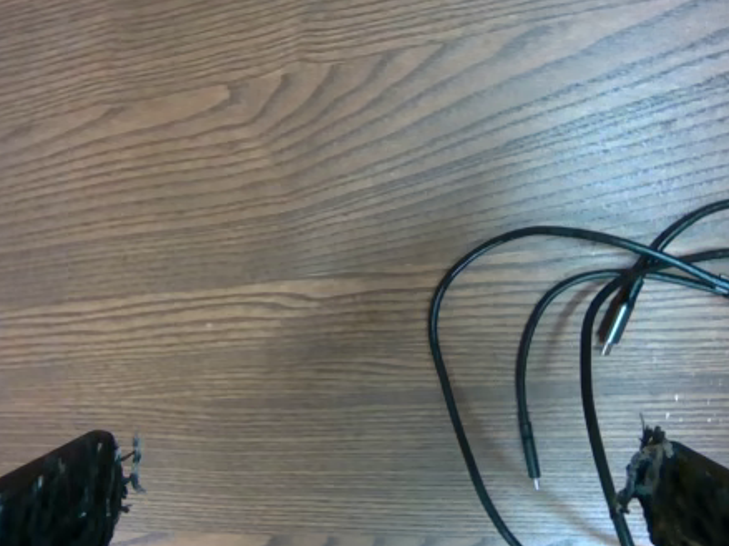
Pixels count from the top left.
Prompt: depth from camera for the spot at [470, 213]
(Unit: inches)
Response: Close to 11.7 in.

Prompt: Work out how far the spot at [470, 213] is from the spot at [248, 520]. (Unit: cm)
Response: 24.1 cm or so.

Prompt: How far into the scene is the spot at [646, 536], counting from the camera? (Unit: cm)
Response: Roughly 28.6 cm from the viewpoint.

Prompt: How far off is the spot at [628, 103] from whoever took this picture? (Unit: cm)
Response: Depth: 27.0 cm.

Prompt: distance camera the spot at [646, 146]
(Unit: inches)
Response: The spot at [646, 146] sits about 10.6 in away.

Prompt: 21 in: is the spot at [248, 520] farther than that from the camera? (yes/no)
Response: no

